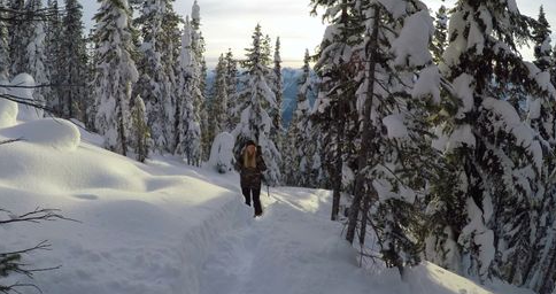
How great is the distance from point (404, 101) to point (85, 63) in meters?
50.6

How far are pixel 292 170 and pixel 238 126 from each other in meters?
27.6

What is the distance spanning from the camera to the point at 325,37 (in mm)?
15871

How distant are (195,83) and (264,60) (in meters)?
14.6

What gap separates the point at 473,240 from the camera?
13.0m

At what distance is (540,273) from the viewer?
29.5m

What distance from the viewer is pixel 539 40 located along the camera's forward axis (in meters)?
22.6

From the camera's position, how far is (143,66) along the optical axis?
34.5m

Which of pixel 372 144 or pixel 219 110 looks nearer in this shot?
pixel 372 144

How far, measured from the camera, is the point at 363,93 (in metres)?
9.83

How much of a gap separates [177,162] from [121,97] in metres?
12.1

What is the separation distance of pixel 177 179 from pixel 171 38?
24601 millimetres

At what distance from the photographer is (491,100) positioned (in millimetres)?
12827

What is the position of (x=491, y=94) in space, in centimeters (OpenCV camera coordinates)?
(661, -164, 1318)

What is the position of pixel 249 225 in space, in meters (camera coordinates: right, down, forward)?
(-0.95, 2.61, 13.84)

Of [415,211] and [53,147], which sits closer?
[415,211]

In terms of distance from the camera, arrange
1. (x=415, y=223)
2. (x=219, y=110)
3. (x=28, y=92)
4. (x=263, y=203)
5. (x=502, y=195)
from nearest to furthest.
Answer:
1. (x=415, y=223)
2. (x=502, y=195)
3. (x=263, y=203)
4. (x=28, y=92)
5. (x=219, y=110)

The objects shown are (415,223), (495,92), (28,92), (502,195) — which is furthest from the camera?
(28,92)

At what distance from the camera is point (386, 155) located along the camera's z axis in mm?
10301

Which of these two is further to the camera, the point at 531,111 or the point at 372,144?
the point at 531,111

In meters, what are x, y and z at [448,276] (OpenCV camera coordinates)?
(4.13, 3.13, 10.43)

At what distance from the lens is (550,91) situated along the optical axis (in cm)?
1263

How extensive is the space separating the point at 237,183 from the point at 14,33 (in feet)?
97.0
